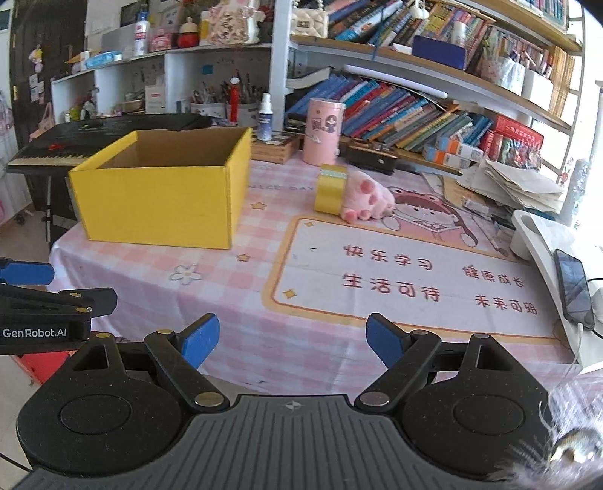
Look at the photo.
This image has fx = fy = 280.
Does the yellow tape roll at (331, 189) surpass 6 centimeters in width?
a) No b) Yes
a)
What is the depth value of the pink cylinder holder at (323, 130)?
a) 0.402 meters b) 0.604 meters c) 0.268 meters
b)
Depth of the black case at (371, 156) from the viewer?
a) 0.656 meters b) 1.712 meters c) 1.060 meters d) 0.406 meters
a)
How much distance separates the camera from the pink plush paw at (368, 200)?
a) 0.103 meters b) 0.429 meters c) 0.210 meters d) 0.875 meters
b)
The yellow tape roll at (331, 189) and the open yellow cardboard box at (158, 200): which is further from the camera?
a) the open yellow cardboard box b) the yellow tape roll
b)
